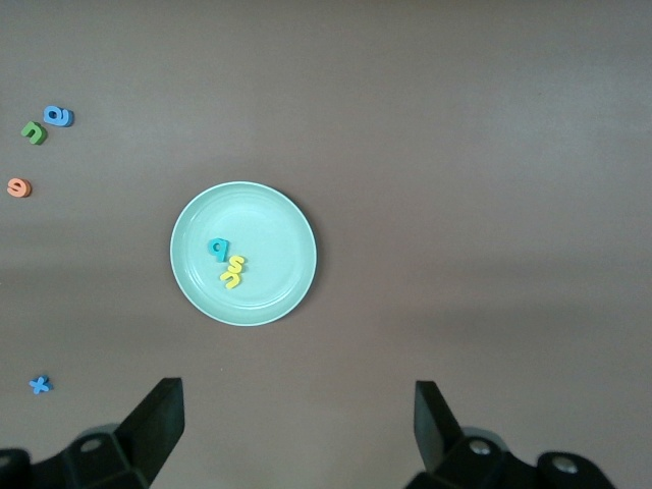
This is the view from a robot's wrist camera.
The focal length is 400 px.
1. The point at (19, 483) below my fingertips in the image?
Yes.
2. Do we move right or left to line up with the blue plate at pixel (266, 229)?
To bring the tool in line with the blue plate at pixel (266, 229), nudge it left.
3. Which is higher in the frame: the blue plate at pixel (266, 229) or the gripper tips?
In the frame, the blue plate at pixel (266, 229) appears higher than the gripper tips.
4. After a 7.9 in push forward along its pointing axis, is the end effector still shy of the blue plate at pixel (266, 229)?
yes
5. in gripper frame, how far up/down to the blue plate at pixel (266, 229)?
The up/down offset of the blue plate at pixel (266, 229) from the tool axis, in the gripper's frame, is 1.5 in up.
